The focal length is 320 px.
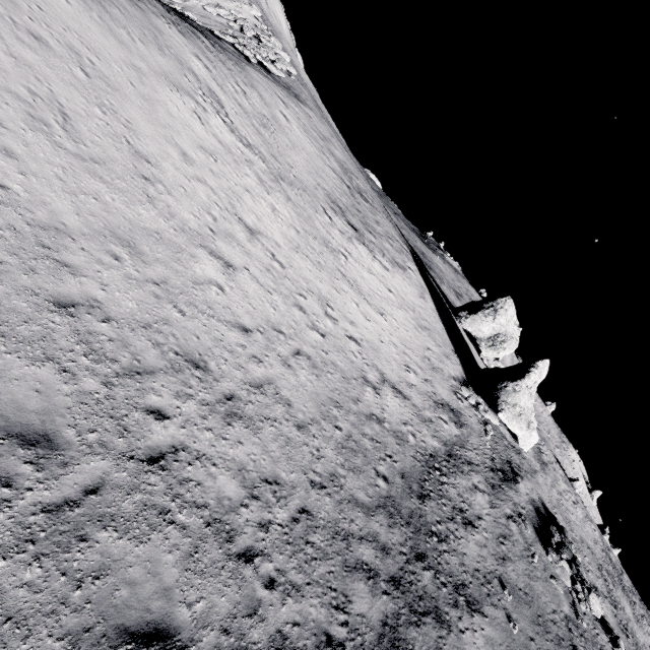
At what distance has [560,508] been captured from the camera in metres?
26.7

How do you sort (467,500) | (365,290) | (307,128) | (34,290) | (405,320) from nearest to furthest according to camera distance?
(34,290) → (467,500) → (365,290) → (405,320) → (307,128)

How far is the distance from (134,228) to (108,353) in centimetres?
445

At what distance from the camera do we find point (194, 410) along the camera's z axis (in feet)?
29.2

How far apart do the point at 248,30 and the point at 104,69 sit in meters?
39.9

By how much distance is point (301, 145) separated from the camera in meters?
25.1

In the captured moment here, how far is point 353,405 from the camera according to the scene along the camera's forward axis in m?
15.0

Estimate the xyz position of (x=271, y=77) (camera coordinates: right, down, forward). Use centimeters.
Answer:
(-483, -2241, 2945)

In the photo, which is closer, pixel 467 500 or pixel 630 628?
pixel 467 500

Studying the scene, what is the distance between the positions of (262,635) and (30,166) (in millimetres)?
12554

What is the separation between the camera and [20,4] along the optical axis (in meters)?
9.80

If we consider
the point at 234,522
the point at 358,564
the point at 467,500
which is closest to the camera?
the point at 234,522

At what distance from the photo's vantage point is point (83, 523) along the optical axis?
232 inches

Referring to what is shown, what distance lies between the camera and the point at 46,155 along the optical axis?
28.4 feet

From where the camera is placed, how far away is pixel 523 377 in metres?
26.6

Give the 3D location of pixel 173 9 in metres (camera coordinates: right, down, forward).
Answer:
(-10.89, -22.62, 23.31)

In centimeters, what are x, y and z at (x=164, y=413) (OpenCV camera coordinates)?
(-405, 224, 818)

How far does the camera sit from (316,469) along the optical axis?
11352mm

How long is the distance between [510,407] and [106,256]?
28.3 metres

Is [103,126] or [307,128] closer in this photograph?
[103,126]

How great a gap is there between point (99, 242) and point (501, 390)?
28.4 metres

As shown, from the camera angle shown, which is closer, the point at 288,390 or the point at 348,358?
the point at 288,390

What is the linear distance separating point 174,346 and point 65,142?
6.60m
